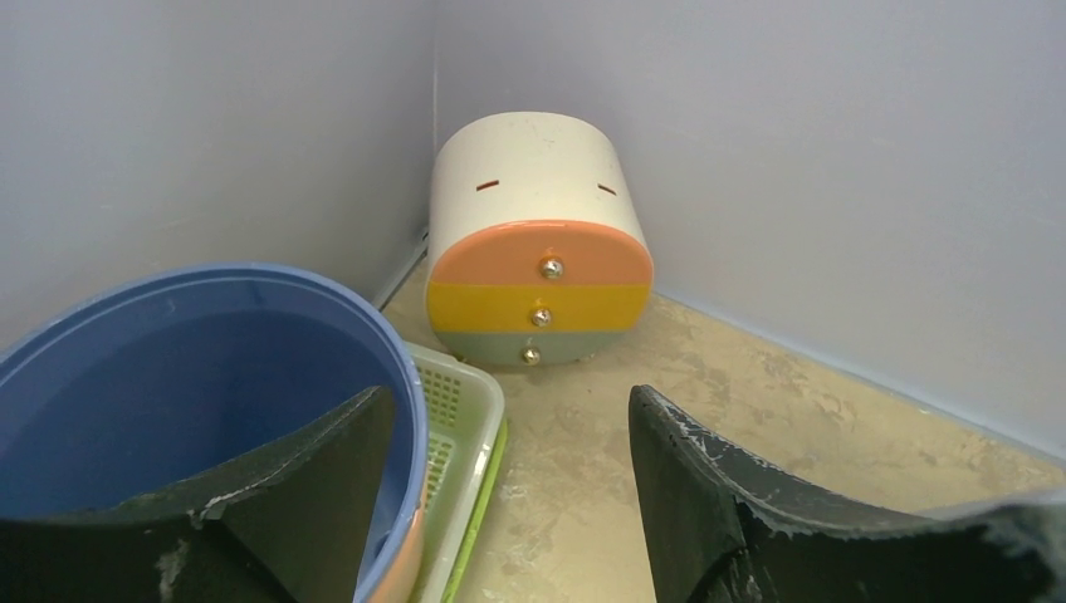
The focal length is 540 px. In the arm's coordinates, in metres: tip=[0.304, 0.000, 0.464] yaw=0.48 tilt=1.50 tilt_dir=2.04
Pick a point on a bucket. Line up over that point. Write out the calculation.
Bucket: pixel (209, 357)
Going straight down, the gripper lands: below the picture
Gap right in the picture ~ -0.199 m
Gap up in the picture ~ 0.134 m
Picture right, in the arm's axes = (cos(yaw), sin(yaw)) = (cos(0.48), sin(0.48)) = (0.887, 0.462)
Picture up, in the arm's axes = (-sin(yaw), cos(yaw)) = (-0.462, 0.887)
Move = gap right * picture right + gap up * picture up = -0.199 * (0.887, 0.462) + 0.134 * (-0.462, 0.887) = (-0.238, 0.027) m
Target = tip + move = (0.304, 0.000) + (-0.238, 0.027) = (0.066, 0.027) m
Distance to move = sqrt((-0.238)**2 + 0.027**2) = 0.240 m
Lined up before moving (within 0.02 m)? 0.240 >= 0.02, so no
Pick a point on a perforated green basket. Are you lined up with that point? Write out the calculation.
Perforated green basket: pixel (464, 395)
Going straight down, the gripper lands: below the picture
Gap right in the picture ~ -0.018 m
Gap up in the picture ~ 0.192 m
Picture right, in the arm's axes = (cos(yaw), sin(yaw)) = (cos(0.48), sin(0.48)) = (0.887, 0.462)
Picture up, in the arm's axes = (-sin(yaw), cos(yaw)) = (-0.462, 0.887)
Move = gap right * picture right + gap up * picture up = -0.018 * (0.887, 0.462) + 0.192 * (-0.462, 0.887) = (-0.105, 0.162) m
Target = tip + move = (0.304, 0.000) + (-0.105, 0.162) = (0.199, 0.162) m
Distance to move = sqrt((-0.105)**2 + 0.162**2) = 0.193 m
Lined up (within 0.02 m)? 0.193 >= 0.02, so no
